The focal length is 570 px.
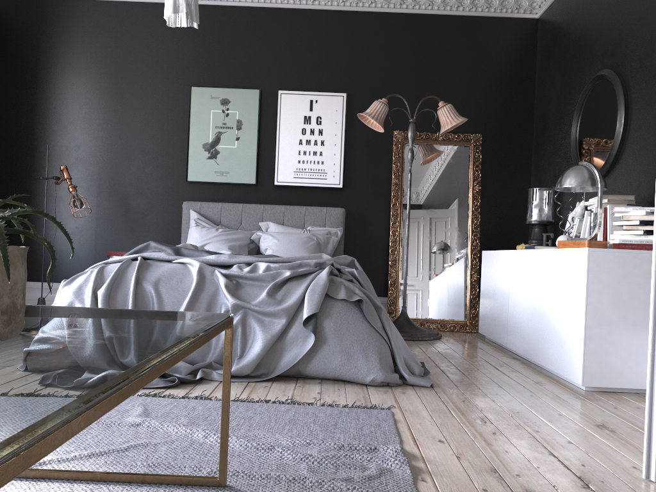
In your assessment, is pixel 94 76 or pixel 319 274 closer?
pixel 319 274

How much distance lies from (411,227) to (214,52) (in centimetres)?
295

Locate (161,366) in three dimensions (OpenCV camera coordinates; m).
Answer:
(-0.31, 0.20, 1.06)

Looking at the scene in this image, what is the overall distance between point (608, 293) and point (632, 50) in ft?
6.75

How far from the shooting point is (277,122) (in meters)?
6.33

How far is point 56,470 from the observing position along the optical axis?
1.85 m

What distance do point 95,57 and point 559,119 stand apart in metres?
5.05

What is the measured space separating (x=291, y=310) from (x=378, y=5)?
4.30 m

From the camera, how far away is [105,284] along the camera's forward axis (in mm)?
3575

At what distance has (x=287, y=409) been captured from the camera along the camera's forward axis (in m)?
2.79

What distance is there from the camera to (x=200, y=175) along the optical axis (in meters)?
6.33

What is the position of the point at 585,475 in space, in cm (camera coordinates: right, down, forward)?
(95, 81, 210)

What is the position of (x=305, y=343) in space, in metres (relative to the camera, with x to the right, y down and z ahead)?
(-0.13, 0.53, 3.46)

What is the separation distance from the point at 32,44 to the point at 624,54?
19.7ft

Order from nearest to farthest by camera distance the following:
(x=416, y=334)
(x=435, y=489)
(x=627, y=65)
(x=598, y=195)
1. (x=435, y=489)
2. (x=598, y=195)
3. (x=627, y=65)
4. (x=416, y=334)

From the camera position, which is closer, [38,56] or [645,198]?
[645,198]

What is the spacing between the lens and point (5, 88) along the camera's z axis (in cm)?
639

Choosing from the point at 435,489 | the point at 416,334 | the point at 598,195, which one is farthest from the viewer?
the point at 416,334

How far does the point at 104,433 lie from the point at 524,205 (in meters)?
5.28

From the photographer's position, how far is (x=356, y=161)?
6.37 meters

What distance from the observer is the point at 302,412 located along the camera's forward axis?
274 centimetres

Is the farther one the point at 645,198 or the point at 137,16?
the point at 137,16

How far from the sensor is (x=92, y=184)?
639cm
